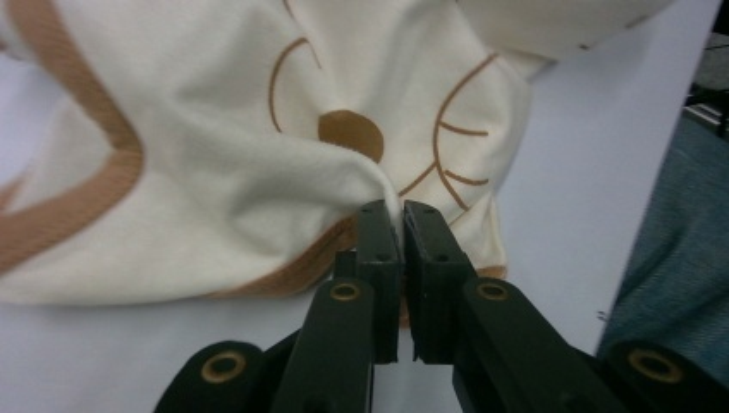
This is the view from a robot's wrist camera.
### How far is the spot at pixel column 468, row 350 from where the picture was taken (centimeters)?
7 centimeters

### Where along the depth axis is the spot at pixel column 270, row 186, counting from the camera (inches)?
4 inches

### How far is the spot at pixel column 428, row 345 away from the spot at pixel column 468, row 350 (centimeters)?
1 centimeter

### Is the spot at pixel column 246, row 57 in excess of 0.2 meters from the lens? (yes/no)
no

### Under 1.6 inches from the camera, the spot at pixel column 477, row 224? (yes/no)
no

